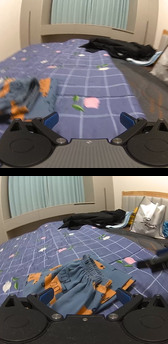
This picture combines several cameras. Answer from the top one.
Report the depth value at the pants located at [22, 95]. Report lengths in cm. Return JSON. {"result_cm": 19.2}
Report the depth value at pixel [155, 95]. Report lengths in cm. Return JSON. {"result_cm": 34.0}
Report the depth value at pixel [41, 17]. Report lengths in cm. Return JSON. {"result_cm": 144.4}
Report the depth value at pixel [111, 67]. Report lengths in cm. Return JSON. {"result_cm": 44.7}
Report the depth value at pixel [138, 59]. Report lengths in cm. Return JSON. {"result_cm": 78.5}
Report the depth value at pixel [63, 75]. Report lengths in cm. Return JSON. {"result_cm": 35.8}
